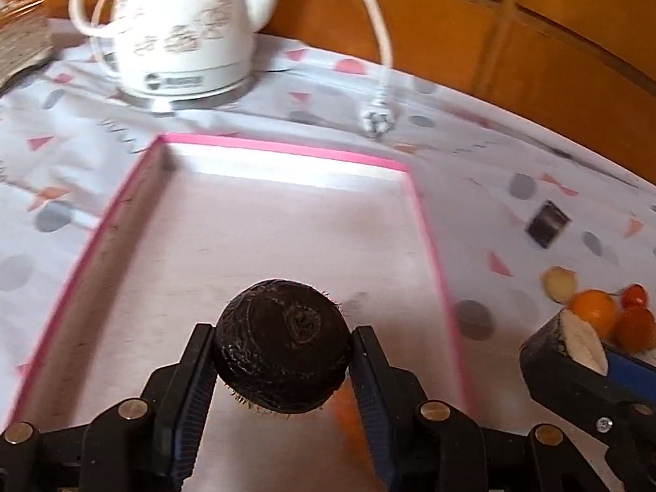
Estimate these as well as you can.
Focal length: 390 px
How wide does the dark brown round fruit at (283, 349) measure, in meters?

0.039 m.

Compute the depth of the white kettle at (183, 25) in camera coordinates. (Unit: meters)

0.305 m.

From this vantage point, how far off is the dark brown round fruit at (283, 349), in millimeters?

104 mm.

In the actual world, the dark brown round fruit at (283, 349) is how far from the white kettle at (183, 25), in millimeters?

305 mm.

